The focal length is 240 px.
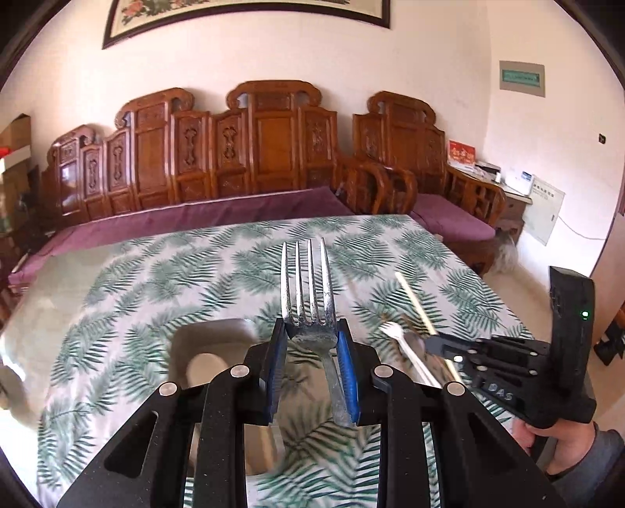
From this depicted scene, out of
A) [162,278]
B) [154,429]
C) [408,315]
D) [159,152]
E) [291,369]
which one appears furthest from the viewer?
[159,152]

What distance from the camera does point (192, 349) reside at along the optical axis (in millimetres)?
306

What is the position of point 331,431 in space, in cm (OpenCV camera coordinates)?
(2.3, 19.8, 23.8)

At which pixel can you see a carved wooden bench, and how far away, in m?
(234,156), 1.136 m

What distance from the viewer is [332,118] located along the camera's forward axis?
1.161 m

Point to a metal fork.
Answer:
[309, 281]

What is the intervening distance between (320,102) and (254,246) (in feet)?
3.371

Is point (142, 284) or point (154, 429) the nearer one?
point (154, 429)

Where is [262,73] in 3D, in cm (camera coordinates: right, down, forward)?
(-27.2, -105.9, 98.5)

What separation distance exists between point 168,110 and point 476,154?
2177 millimetres

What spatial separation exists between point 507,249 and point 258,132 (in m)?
1.815

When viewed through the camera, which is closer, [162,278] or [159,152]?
[162,278]

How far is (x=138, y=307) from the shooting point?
0.377 m

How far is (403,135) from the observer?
4.171 feet

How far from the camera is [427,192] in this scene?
143.2cm

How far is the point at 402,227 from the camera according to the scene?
70.6 cm

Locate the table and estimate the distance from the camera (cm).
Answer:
[137,274], 45.9 cm

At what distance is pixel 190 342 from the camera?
0.991ft

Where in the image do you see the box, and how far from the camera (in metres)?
(213, 336), 0.316 metres

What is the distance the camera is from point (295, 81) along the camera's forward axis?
1.022 metres

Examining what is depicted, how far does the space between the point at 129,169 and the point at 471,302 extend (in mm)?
1623
